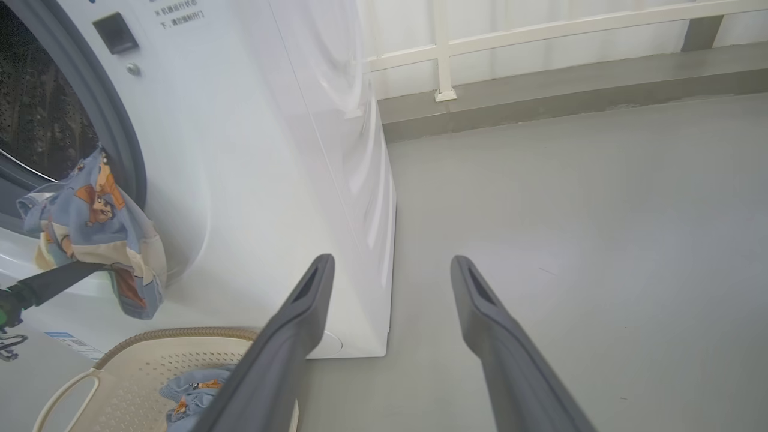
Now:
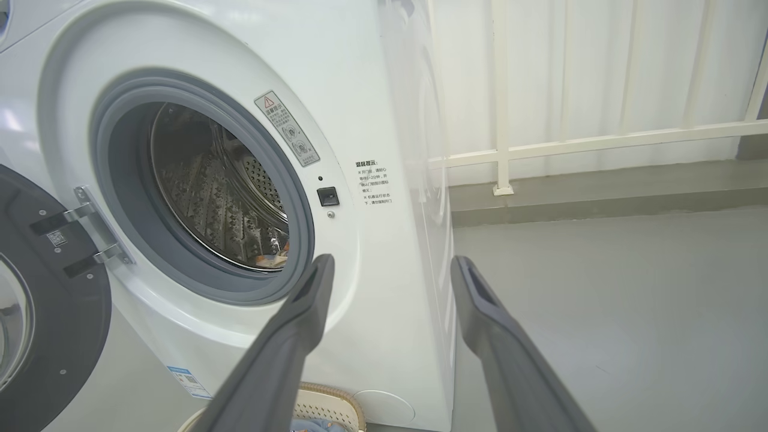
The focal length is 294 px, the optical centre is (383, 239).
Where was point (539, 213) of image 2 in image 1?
[483, 118]
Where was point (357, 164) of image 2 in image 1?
out of view
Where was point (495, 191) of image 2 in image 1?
[437, 96]
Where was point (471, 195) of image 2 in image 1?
[410, 103]
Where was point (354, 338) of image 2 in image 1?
[237, 265]
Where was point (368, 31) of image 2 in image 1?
out of view
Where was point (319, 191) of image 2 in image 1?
[97, 24]
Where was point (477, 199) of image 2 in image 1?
[417, 107]
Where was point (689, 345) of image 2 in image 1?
[633, 238]
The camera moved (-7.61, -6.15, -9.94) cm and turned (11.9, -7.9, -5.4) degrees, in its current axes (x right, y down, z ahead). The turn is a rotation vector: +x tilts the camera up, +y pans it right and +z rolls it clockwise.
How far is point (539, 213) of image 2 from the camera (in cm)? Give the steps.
Same point in image 1: (483, 118)
Lens distortion: small
Without the rotation = (483, 118) rotated by (-11.9, 7.9, 5.4) degrees = (532, 191)
Shift in y = 191 - 213 = -22 px
Pixels from centre = 191 - 239 = -48 px
Depth = (focal length × move down - pixels from centre × move ahead) / shift = (294 × (-6.15) - (-48) × (-9.94)) / (-22) = (-1808.1 - 477.12) / (-22) = -2285.22 / (-22) = 103.9 cm
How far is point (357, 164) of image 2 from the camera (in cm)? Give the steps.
Same point in image 1: out of view, so can't triangulate
Estimated depth ≈ 28.8 cm
